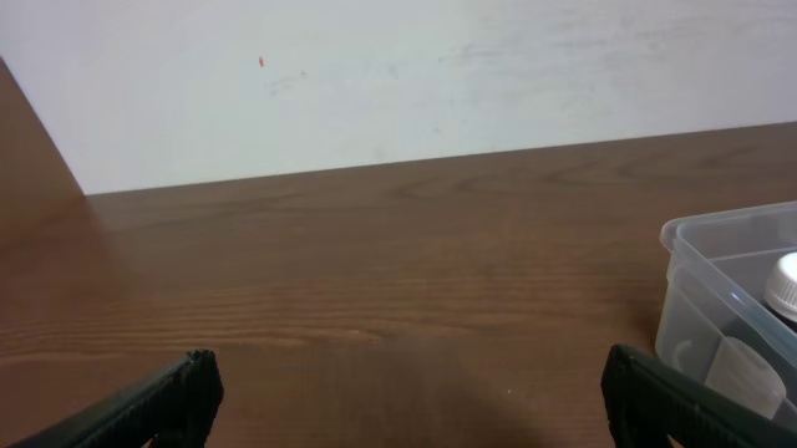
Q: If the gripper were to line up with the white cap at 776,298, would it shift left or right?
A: Looks like right.
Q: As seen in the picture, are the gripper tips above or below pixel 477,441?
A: The gripper tips appear above pixel 477,441 in the picture.
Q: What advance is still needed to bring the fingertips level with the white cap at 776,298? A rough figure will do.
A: Still 8cm.
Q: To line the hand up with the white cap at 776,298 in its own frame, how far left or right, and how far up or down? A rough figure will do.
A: The gripper should go 17cm to the right and 4cm down.
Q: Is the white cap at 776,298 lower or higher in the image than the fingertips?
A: The white cap at 776,298 is higher in the image.
